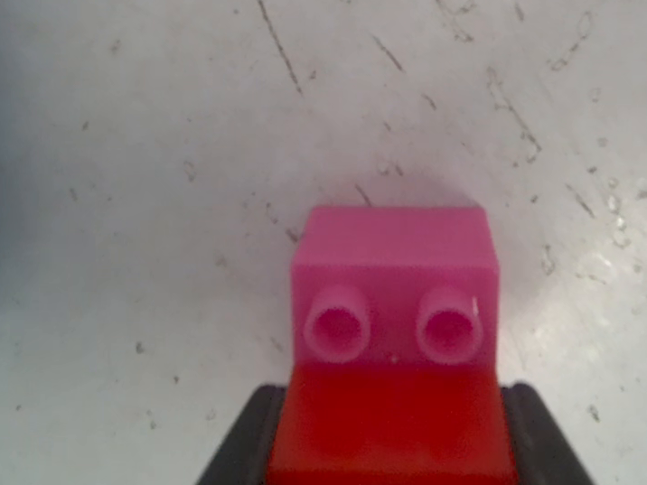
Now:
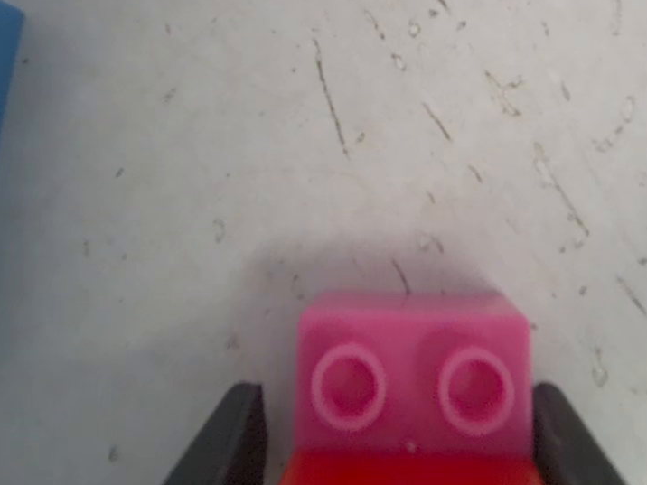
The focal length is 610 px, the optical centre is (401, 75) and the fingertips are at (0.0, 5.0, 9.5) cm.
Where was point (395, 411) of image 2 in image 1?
[377, 342]
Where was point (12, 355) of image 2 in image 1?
[33, 281]
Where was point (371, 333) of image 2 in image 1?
[353, 277]
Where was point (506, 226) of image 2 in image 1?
[461, 147]
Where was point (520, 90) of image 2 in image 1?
[472, 14]
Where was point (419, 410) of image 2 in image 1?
[399, 340]
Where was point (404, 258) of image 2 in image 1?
[366, 182]
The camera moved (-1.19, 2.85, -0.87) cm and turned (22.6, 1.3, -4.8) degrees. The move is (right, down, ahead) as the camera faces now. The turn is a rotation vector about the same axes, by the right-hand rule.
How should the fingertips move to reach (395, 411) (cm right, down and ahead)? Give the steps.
Match in image 1: (377, 342)
Lens distortion: small
With the camera's turn undone = (377, 342) rotated by (-22.6, -1.3, 4.8) degrees = (311, 707)
Disparity in y = 707 - 411 = 296 px
Pixels from centre = 707 - 75 = 632 px
Depth = (focal length × move down - pixels from centre × move ahead) / disparity = (610 × 2.85 - 632 × (-0.87)) / 296 = (1738.5 - (-549.84)) / 296 = 2288.34 / 296 = 7.7 cm
Right of the camera ≈ -0.1 cm
Down from the camera ≈ 4.0 cm
Offset = (right, down, depth) - fingertips = (-0.1, 4.0, 7.7) - (0.0, 5.0, 9.5) = (-0.1, -1.0, -1.8) cm
If I closed now, would that point be between the fingertips? maybe
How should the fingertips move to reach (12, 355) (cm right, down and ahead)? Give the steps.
Match in image 1: (33, 281)
Lens distortion: small
With the camera's turn undone = (33, 281) rotated by (-22.6, -1.3, 4.8) degrees = (-113, 571)
Disparity in y = 571 - 355 = 216 px
Pixels from centre = 571 - 75 = 496 px
Depth = (focal length × move down - pixels from centre × move ahead) / disparity = (610 × 2.85 - 496 × (-0.87)) / 216 = (1738.5 - (-431.52)) / 216 = 2170.02 / 216 = 10.0 cm
Right of the camera ≈ -6.4 cm
Down from the camera ≈ 4.3 cm
Offset = (right, down, depth) - fingertips = (-6.4, 4.3, 10.0) - (0.0, 5.0, 9.5) = (-6.4, -0.7, 0.5) cm
If I closed now, would that point be between the fingertips? no
